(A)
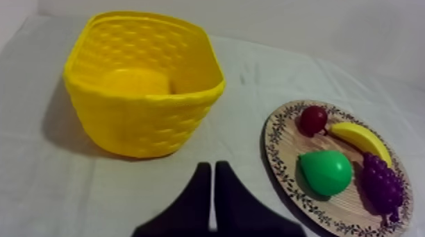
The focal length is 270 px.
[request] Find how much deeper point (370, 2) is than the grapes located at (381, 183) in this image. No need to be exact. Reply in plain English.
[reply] 302 mm more distance.
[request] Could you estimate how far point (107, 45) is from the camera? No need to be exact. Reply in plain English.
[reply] Roughly 419 mm.
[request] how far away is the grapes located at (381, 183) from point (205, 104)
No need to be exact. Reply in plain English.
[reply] Estimated: 301 mm.
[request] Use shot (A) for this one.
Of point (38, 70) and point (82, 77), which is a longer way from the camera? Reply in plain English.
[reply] Point (38, 70) lies farther out.
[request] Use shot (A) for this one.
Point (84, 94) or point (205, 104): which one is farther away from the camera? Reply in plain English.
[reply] Point (205, 104), I'd say.
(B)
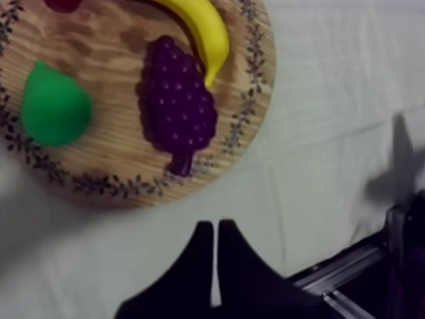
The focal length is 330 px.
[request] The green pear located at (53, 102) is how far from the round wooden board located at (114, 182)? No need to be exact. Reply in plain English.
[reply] That's roughly 109 mm.
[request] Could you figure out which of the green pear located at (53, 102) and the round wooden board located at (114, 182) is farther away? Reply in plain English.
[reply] The round wooden board, I'd say.
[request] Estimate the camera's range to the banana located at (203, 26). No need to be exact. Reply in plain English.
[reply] About 312 mm from the camera.
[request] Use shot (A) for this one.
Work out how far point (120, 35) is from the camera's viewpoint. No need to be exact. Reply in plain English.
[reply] Approximately 424 mm.
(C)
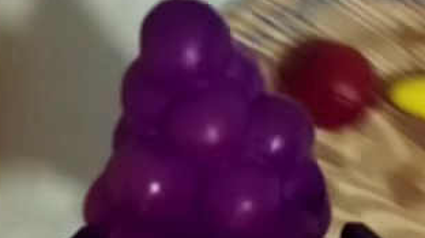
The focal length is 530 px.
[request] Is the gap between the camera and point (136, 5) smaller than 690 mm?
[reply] Yes
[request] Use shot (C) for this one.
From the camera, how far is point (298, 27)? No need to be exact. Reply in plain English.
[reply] I'd estimate 308 mm.
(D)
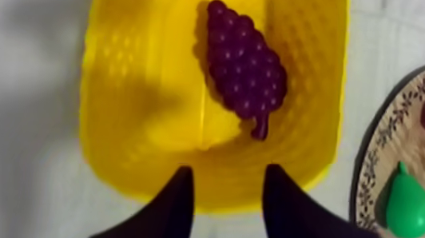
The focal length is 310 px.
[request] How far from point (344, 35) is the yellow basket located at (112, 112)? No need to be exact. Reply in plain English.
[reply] Around 197 mm, point to point.
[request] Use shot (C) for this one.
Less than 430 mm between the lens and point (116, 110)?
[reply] Yes
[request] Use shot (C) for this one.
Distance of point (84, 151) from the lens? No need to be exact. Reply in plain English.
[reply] About 313 mm.
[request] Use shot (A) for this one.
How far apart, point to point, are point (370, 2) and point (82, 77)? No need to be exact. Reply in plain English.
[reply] Roughly 787 mm in a straight line.
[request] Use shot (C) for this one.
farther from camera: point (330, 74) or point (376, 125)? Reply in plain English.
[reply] I think point (376, 125).
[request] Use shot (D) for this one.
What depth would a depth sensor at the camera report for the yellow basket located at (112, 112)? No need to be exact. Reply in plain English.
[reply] Depth: 255 mm.
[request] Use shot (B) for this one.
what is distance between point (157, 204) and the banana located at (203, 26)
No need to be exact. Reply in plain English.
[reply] They're about 189 mm apart.
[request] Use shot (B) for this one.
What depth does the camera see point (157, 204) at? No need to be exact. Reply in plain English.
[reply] Close to 340 mm.
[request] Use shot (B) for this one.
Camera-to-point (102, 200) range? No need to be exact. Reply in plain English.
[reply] Around 323 mm.
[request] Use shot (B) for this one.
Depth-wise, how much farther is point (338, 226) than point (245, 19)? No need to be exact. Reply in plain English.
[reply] About 82 mm.
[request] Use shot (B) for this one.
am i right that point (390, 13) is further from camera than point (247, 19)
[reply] Yes
